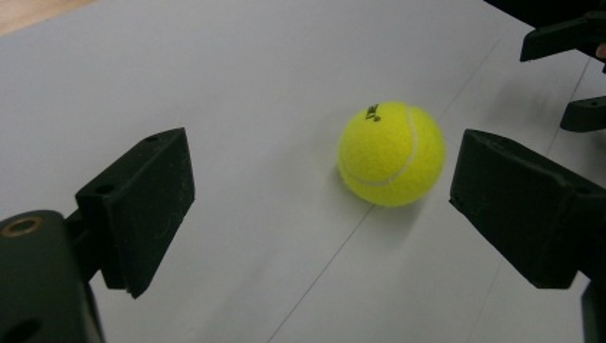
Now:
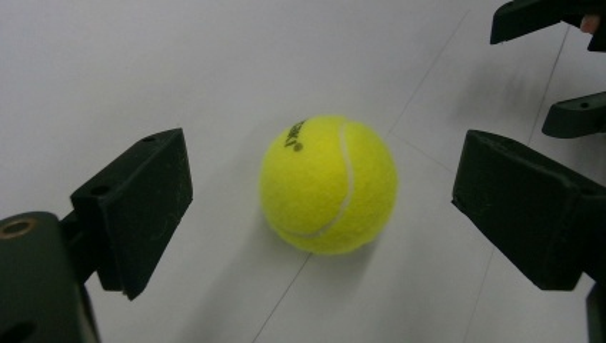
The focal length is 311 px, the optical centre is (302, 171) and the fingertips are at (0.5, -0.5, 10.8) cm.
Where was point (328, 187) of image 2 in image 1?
[399, 146]
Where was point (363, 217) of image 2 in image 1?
[422, 171]
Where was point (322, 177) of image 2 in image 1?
[395, 138]
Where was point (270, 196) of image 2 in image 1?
[353, 153]
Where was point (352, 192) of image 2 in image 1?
[416, 151]
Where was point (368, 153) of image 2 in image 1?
[428, 127]
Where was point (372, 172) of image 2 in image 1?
[430, 139]
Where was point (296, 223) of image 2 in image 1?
[372, 172]
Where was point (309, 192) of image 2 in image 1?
[385, 149]
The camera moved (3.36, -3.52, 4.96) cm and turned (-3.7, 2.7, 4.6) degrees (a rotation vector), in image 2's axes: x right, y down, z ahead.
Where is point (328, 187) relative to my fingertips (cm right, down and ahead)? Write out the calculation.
Same point in image 1: (399, 146)
Lens distortion: small
Corrected for the turn = (399, 146) rotated by (3.7, -2.7, -4.6) degrees = (381, 119)
Parallax in y = 119 - 187 = -68 px
Pixels from centre = 119 - 171 = -52 px
Depth = (focal length * move down - pixels from centre * move ahead) / parallax = (311 * (-3.52) - (-52) * 4.96) / (-68) = (-1094.72 - (-257.92)) / (-68) = -836.8 / (-68) = 12.3 cm
Right of the camera = (x - centre x) * depth / focal length = (328 - 302) * 12.3 / 311 = 1.0 cm
Down from the camera = (y - centre y) * depth / focal length = (187 - 171) * 12.3 / 311 = 0.6 cm
Offset = (right, down, depth) - fingertips = (1.0, 0.6, 12.3) - (0.5, -0.5, 10.8) = (0.5, 1.1, 1.5) cm
Between the fingers? maybe
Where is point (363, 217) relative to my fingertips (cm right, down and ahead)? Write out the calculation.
Same point in image 1: (422, 171)
Lens distortion: small
Corrected for the turn = (422, 171) rotated by (3.7, -2.7, -4.6) degrees = (405, 142)
Parallax in y = 142 - 217 = -75 px
Pixels from centre = 142 - 171 = -29 px
Depth = (focal length * move down - pixels from centre * move ahead) / parallax = (311 * (-3.52) - (-29) * 4.96) / (-75) = (-1094.72 - (-143.84)) / (-75) = -950.88 / (-75) = 12.7 cm
Right of the camera = (x - centre x) * depth / focal length = (363 - 302) * 12.7 / 311 = 2.5 cm
Down from the camera = (y - centre y) * depth / focal length = (217 - 171) * 12.7 / 311 = 1.9 cm
Offset = (right, down, depth) - fingertips = (2.5, 1.9, 12.7) - (0.5, -0.5, 10.8) = (2.0, 2.4, 1.9) cm
Between the fingers? no
